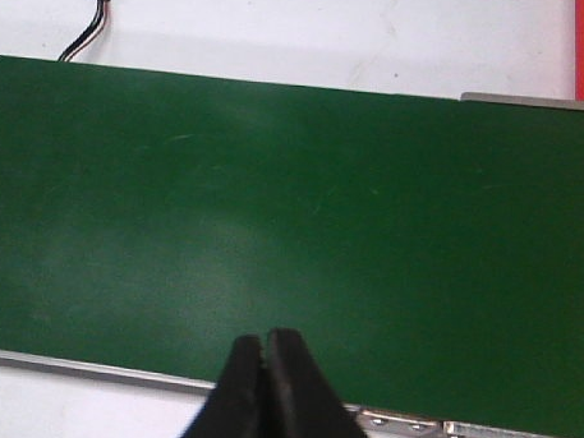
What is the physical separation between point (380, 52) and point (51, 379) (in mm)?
274

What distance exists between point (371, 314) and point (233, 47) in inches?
8.47

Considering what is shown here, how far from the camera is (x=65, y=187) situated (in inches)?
11.66

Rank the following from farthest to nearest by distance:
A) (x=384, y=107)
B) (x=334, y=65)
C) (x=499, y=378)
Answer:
(x=334, y=65) → (x=384, y=107) → (x=499, y=378)

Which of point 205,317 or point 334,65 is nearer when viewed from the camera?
point 205,317

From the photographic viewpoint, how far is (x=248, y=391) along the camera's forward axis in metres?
0.092

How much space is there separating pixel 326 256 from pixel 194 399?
0.364ft

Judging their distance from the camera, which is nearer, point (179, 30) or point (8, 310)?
point (8, 310)

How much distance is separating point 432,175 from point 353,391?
4.14 inches

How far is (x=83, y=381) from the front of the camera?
0.330 meters

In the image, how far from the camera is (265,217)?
11.37 inches

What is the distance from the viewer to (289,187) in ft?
0.965

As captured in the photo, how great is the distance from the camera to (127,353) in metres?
0.267

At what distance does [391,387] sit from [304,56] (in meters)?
0.226

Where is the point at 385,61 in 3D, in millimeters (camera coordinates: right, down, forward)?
(59, -99, 400)

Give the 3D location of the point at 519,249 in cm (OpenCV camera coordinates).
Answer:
(9.9, 1.3, 28.2)

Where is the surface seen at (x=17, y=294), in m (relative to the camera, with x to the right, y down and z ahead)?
(-0.123, 0.034, 0.277)

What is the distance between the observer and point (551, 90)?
389mm

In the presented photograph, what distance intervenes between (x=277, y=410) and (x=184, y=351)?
0.602 ft

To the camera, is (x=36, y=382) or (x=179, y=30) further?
(x=179, y=30)

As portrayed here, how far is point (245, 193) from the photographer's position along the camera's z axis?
0.963 ft

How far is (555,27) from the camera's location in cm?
40.6

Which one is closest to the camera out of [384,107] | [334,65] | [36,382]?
[384,107]
